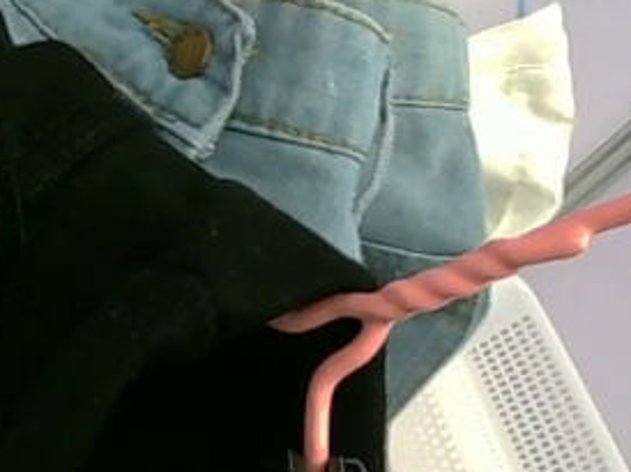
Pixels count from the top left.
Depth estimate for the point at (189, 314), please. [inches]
It's 5.6 in away.

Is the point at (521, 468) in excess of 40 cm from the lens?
yes

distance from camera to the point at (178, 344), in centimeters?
Roughly 14.2 cm from the viewpoint.

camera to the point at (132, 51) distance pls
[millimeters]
The depth is 279 mm.

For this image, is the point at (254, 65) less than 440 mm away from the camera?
yes

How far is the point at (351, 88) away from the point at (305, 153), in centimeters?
About 2.3 cm, straight-line.

